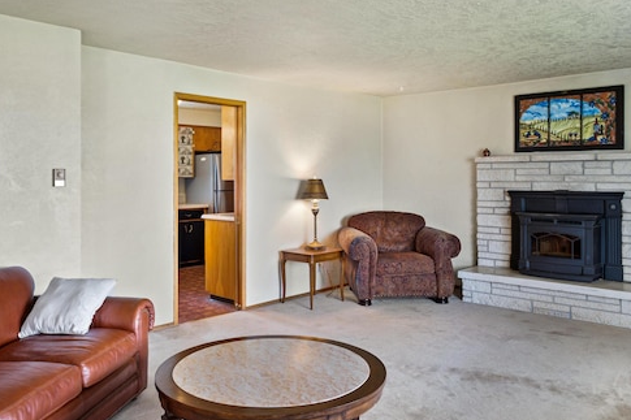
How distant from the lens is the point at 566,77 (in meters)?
5.29

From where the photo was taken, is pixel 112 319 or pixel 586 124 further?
pixel 586 124

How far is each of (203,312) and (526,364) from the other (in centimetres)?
297

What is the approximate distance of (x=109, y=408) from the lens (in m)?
2.70

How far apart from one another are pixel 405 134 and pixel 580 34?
2954mm

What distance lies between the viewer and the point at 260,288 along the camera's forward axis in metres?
5.35

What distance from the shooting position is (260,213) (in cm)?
532

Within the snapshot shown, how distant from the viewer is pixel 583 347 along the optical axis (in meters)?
4.04

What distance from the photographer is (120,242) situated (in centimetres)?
420

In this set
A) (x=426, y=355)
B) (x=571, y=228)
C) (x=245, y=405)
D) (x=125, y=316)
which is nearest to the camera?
(x=245, y=405)

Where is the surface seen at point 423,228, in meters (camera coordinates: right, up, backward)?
(1.28, -0.21, -6.06)

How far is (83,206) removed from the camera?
12.9 ft

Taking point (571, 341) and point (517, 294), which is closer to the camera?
point (571, 341)

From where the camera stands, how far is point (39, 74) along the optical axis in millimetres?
3289

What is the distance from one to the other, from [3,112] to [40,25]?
66 centimetres

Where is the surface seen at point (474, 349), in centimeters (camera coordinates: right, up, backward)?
(122, -107, -398)

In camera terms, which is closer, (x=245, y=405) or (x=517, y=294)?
(x=245, y=405)

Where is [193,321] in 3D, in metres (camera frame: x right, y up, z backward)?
(-1.14, -1.04, -4.73)

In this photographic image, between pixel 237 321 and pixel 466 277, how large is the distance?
8.13 feet

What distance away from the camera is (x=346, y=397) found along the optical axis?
2.13m

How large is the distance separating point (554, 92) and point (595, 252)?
1.70 m

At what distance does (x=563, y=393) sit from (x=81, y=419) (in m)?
2.74

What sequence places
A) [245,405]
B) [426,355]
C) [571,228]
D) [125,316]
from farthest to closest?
[571,228] → [426,355] → [125,316] → [245,405]
